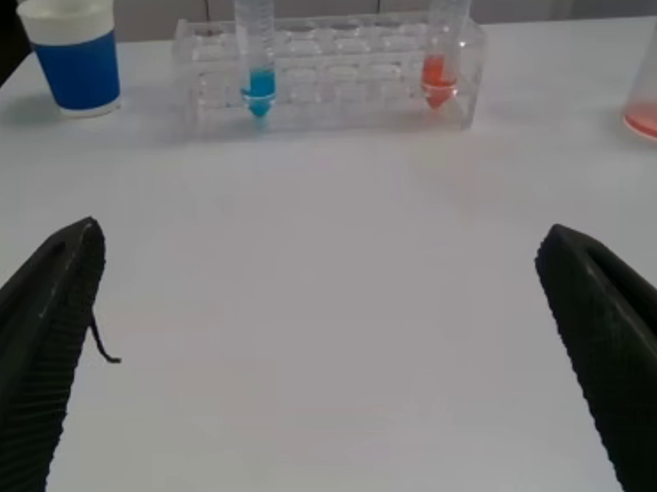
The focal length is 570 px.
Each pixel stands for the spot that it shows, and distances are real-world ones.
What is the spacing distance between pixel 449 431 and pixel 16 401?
21.8cm

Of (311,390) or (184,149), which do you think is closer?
(311,390)

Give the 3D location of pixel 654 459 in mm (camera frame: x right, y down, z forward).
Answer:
(46, 31, 86)

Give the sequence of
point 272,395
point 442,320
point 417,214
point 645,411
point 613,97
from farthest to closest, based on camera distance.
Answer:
1. point 613,97
2. point 417,214
3. point 442,320
4. point 272,395
5. point 645,411

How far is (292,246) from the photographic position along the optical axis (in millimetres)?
359

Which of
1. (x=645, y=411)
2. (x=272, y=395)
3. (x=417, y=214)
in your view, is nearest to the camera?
(x=645, y=411)

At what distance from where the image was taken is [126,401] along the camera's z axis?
0.262 meters

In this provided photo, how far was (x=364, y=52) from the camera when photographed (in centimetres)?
44.4

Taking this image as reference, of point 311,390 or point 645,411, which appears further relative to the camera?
point 311,390

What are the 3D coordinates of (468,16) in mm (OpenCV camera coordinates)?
(106, -176, 455)

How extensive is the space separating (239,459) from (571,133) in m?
0.378

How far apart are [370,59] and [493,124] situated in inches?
4.79

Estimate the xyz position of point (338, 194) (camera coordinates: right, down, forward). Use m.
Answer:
(0.006, -0.035, 0.403)

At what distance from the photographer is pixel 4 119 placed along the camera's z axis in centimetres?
48.9

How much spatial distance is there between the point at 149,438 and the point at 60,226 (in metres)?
0.184

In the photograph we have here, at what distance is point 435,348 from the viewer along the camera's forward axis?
0.971 ft

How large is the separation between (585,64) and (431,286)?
0.379 m

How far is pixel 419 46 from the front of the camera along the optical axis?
17.87 inches

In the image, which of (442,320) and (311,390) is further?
(442,320)

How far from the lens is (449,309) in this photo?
1.046 ft

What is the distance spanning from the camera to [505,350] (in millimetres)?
297

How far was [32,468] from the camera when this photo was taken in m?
0.076
